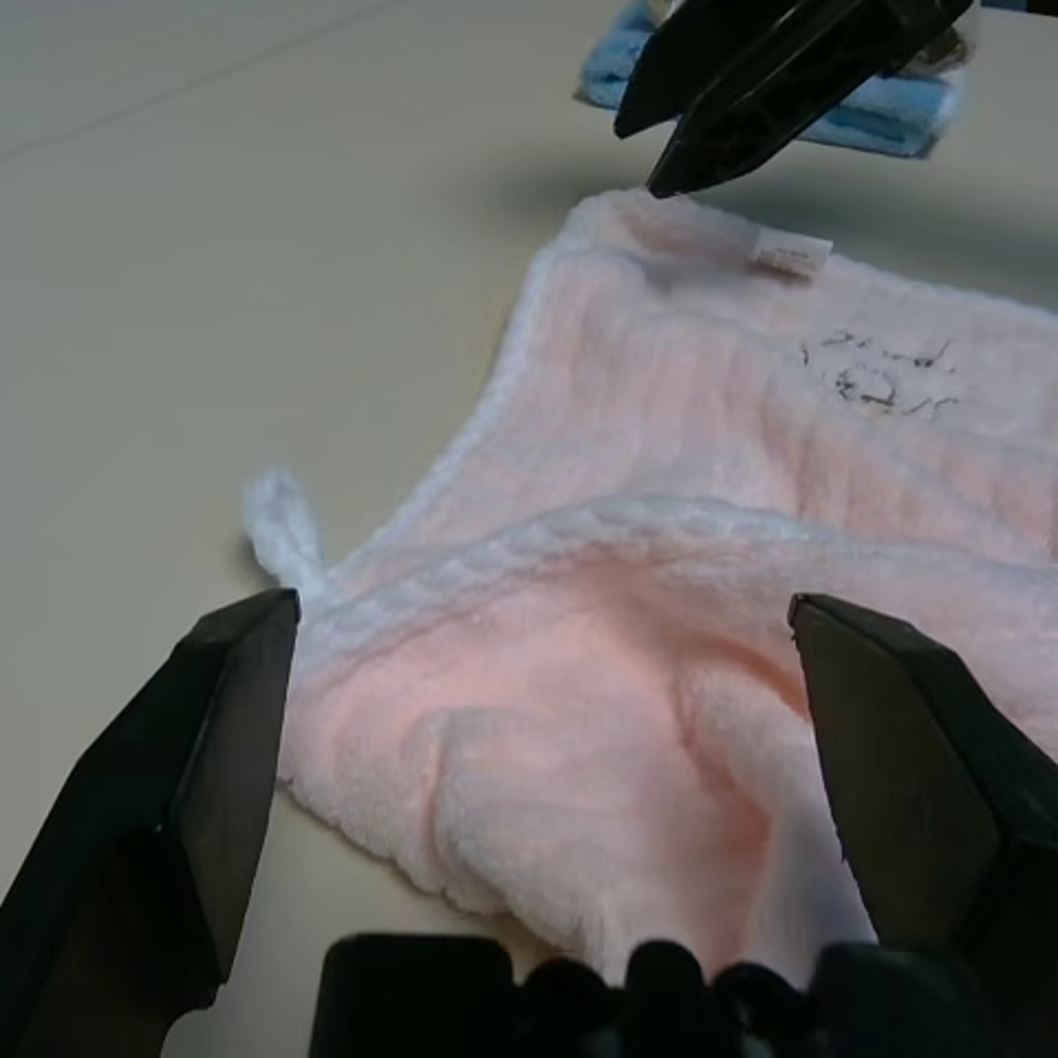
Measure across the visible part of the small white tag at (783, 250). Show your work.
True size ≈ 2.4 cm
Opposite edges: (756, 244), (824, 261)
Size in the image = √((824 - 756)² + (261 - 244)²) = 70 px
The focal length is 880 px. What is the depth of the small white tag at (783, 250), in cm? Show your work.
Depth = focal length · true size / size in the image = 880 · 2.4 / 70 = 30.2 cm
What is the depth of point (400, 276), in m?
0.323
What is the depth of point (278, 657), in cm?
11.5
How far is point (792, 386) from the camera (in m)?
0.248
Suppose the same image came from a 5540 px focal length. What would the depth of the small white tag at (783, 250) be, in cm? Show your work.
Depth = focal length · true size / size in the image = 5540 · 2.4 / 70 = 189.9 cm
